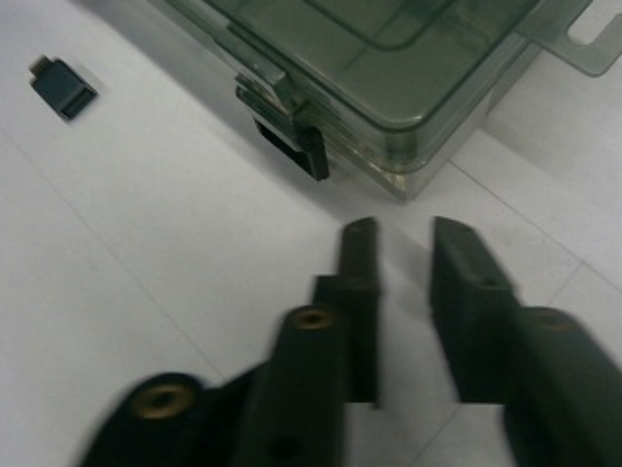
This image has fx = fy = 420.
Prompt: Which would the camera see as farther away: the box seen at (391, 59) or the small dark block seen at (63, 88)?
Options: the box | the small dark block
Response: the small dark block

